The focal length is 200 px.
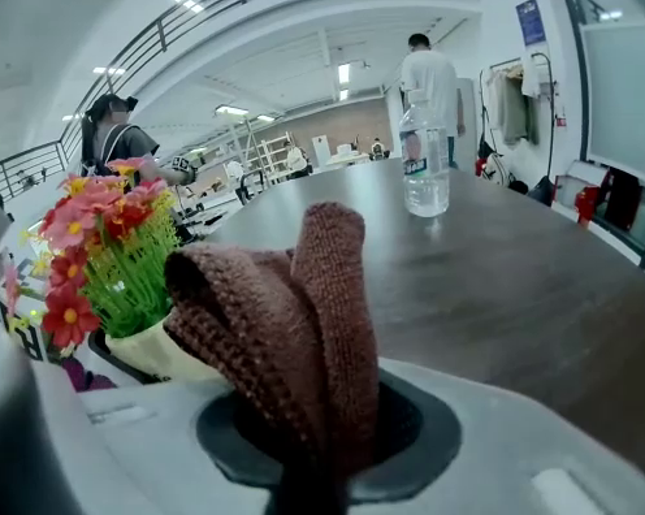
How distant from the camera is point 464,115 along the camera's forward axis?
2.032 m

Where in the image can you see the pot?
(156, 345)

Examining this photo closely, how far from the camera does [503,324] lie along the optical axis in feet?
0.423

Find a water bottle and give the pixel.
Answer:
[424,169]

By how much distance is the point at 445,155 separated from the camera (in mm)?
254

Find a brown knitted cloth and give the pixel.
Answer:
(304, 312)

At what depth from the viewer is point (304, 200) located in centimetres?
63.8
